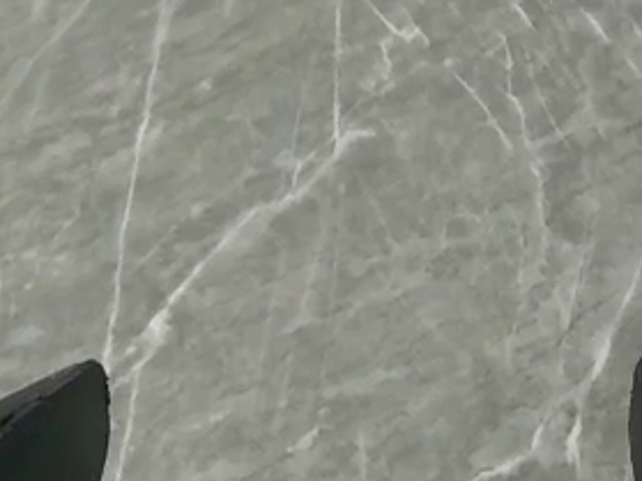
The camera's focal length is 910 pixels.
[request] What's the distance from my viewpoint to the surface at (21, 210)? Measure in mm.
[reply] 531 mm.
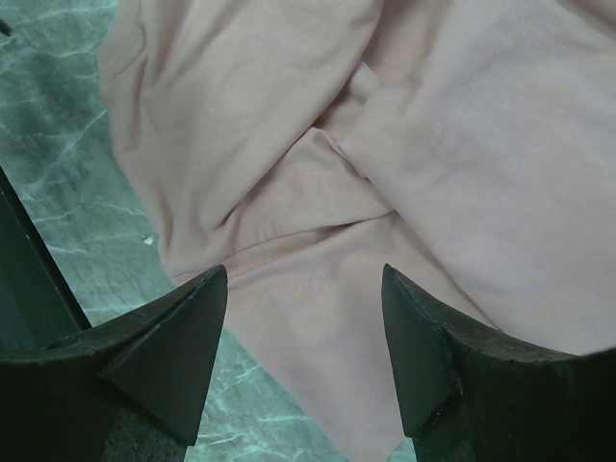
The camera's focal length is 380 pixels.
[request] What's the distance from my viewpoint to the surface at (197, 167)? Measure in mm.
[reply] 253 mm.
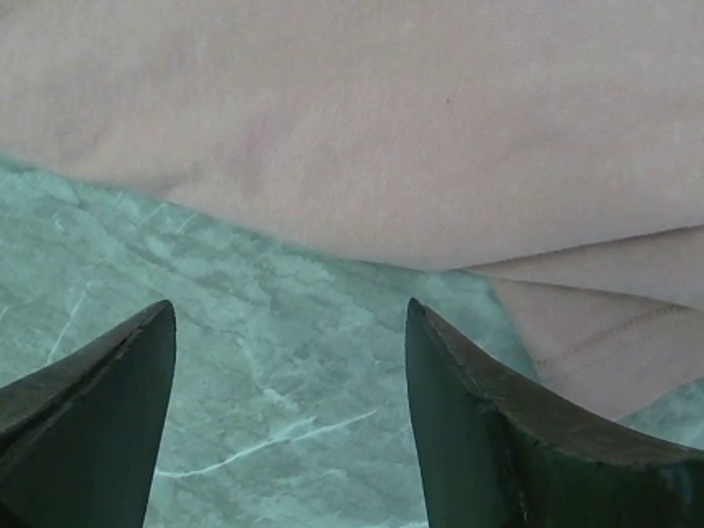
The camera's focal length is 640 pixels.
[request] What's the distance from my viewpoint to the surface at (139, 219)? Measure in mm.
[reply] 211 mm.
